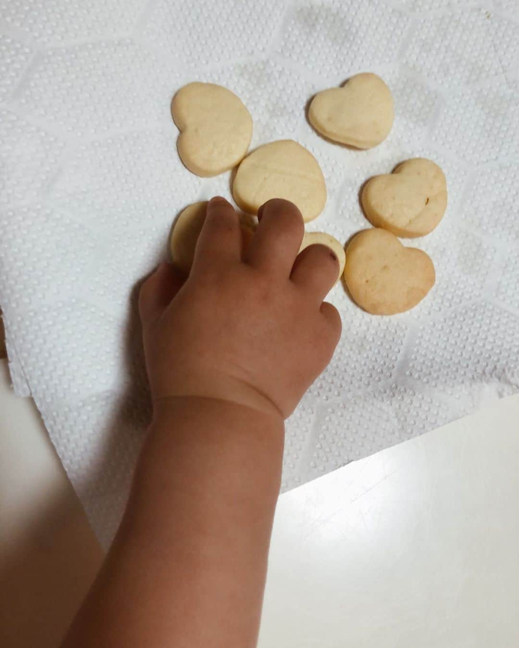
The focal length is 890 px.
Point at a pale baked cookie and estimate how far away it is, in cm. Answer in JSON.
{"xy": [210, 128], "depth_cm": 37.9}
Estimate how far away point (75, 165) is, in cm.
37.5
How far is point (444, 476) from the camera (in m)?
0.393
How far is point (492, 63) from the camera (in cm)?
41.8
